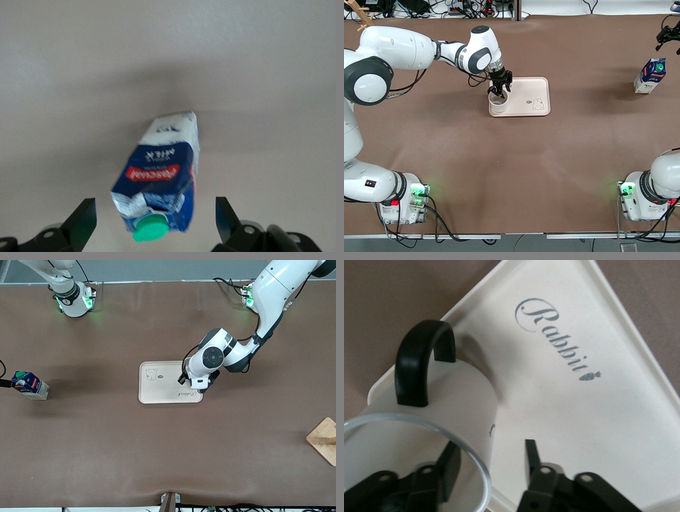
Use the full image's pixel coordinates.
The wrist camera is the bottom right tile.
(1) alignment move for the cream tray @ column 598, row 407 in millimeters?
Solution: Move the gripper 92 mm right and 29 mm up.
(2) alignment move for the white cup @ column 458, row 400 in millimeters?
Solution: Move the gripper 18 mm left and 49 mm up.
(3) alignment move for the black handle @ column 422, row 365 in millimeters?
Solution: Move the gripper 30 mm left and 71 mm up.
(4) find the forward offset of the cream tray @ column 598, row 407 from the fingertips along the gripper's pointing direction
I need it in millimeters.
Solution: Around 39 mm to go.
